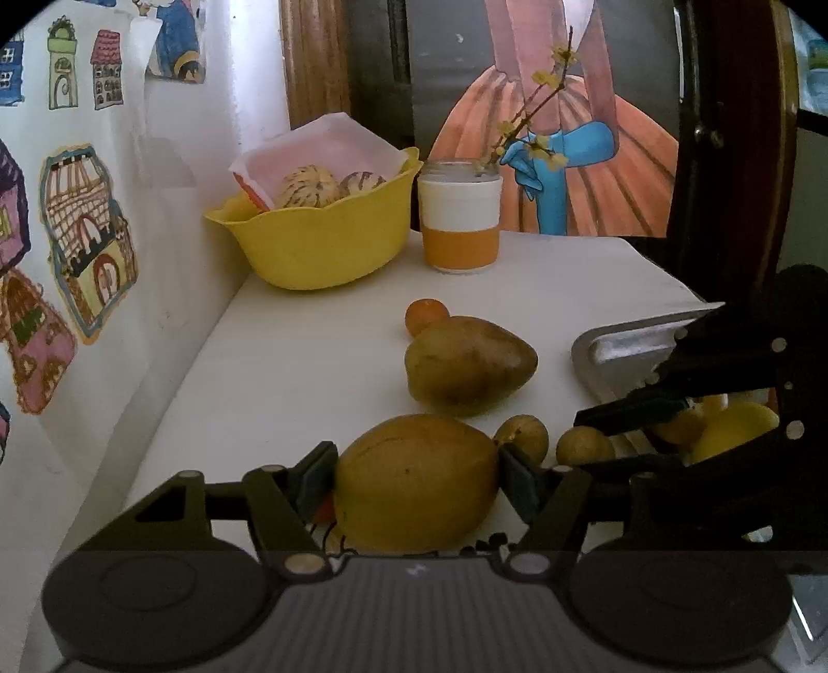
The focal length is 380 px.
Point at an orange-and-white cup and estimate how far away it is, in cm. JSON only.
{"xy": [458, 194], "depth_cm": 32.3}
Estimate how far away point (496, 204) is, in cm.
34.5
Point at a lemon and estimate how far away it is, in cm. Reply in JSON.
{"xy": [743, 421], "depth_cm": 12.1}
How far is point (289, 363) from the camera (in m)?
0.263
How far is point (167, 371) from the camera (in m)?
0.231
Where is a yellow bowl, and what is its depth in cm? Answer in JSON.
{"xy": [297, 248], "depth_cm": 29.7}
